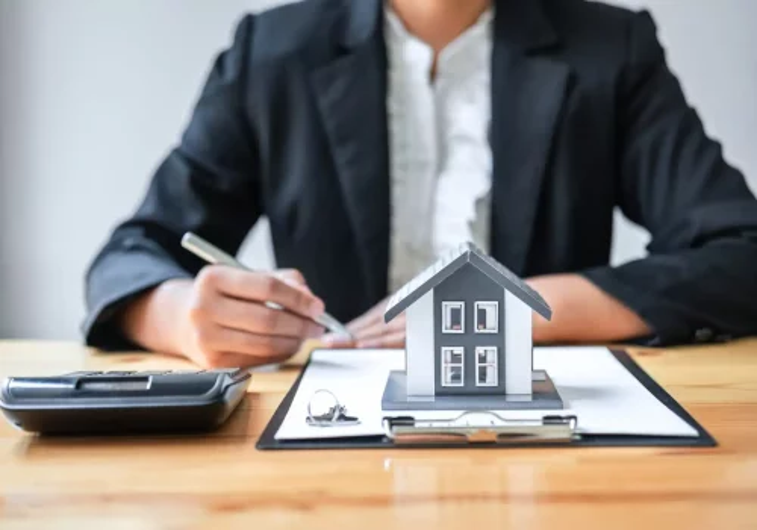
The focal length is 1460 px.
### Is it more than 41 cm from the camera to the model house at (x=467, y=333)? Return JSON.
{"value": true}

### Say the depth of the black clipboard at (x=583, y=441). I need it in cm. Return JSON.
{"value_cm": 70.7}

### In this picture, how far from the camera is the silver pen at (x=233, y=262), in cm? Return JSON.
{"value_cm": 95.4}

### What is the distance between the blazer sleeve at (x=183, y=200) and the silver pen at (x=233, y=262), measured point to point, in cm? Return JSON.
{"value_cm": 24.5}

### The clipboard metal clip at (x=482, y=429) or the blazer sleeve at (x=183, y=200): which one is nearer the camera? Return JSON.
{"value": "clipboard metal clip"}

### Camera-to-point at (x=479, y=364) range, in cm? Return JSON.
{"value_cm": 76.5}

### So how far away from us is the point at (x=607, y=70) in this picture, in cm? Return JSON.
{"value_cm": 122.6}

